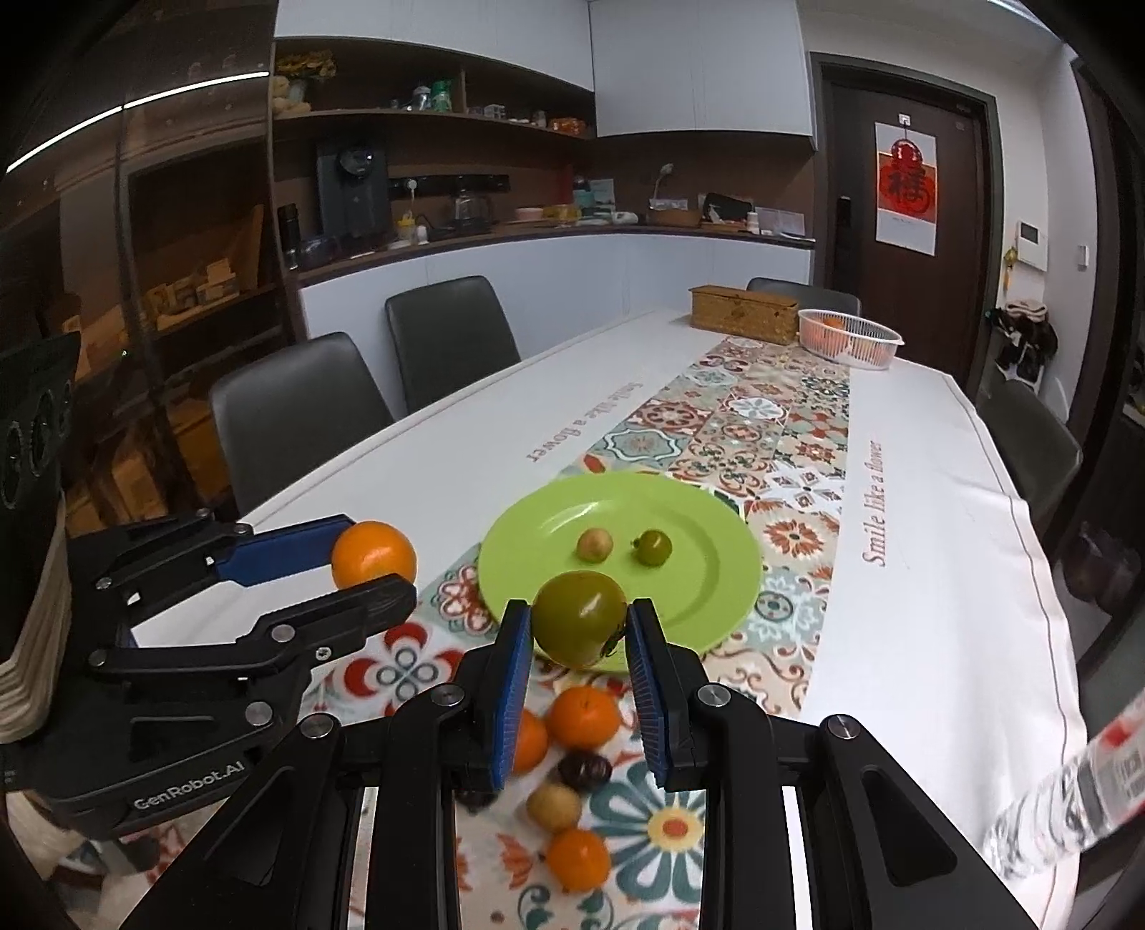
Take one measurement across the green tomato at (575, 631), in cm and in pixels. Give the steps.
True size ≈ 2.8 cm
Edge pixels: (569, 669), (585, 570)
Size in pixels = √((585 - 569)² + (669 - 570)²) = 100 px
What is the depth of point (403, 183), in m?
1.231
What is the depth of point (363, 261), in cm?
90.5
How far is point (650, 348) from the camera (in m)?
0.853
